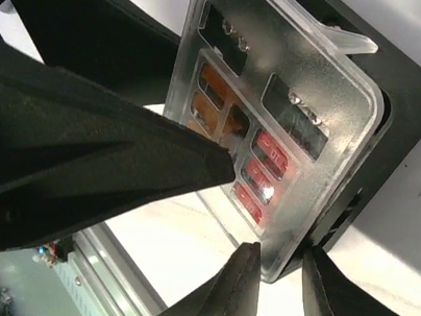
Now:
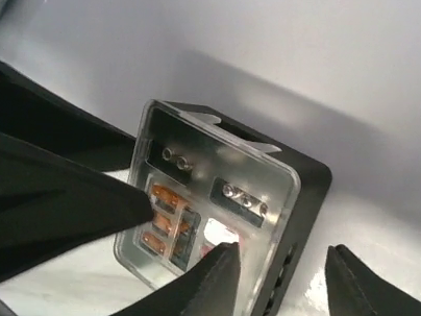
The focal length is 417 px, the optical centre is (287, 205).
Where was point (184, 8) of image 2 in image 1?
out of view
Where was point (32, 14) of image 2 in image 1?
out of view
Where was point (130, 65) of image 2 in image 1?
out of view
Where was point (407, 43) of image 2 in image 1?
out of view
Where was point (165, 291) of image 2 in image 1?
on the gripper
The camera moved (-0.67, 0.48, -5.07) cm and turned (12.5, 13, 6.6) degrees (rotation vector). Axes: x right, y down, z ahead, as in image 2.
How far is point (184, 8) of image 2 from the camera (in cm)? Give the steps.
Same point in image 1: out of view, so can't triangulate
Depth ≈ 22.9 cm
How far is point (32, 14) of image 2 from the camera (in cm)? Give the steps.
Same point in image 1: out of view, so can't triangulate
Depth ≈ 28.6 cm
